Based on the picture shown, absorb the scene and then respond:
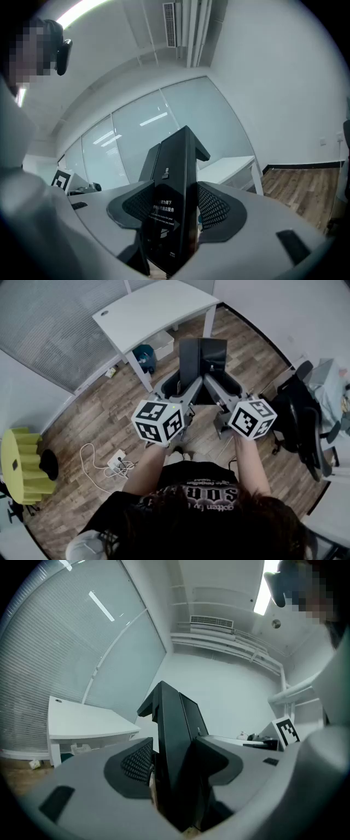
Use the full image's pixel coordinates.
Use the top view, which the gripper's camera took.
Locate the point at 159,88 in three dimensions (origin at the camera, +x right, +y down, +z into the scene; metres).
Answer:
(-0.289, -0.944, 1.384)

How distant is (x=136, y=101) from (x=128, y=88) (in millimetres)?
400

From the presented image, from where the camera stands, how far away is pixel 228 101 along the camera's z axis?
1294mm

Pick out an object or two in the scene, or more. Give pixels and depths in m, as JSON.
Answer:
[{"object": "telephone", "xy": [175, 158], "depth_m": 0.119}]

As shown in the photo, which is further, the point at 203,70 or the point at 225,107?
the point at 203,70

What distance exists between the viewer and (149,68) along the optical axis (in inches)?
59.36

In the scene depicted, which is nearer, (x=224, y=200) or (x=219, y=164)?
(x=224, y=200)

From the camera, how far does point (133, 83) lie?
1430mm

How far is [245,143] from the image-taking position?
1.15 m

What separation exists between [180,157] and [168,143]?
0.04 m

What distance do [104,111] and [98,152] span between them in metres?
0.82

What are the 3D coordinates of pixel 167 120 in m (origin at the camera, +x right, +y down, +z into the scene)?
(-0.114, -0.295, 1.263)

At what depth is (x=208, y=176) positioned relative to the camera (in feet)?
2.36

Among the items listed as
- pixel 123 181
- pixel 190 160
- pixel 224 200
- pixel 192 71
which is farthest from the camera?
pixel 192 71

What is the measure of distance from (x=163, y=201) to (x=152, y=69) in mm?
2242

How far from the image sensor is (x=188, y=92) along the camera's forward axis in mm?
1368

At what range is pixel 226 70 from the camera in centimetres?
111.9

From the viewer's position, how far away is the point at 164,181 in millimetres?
108
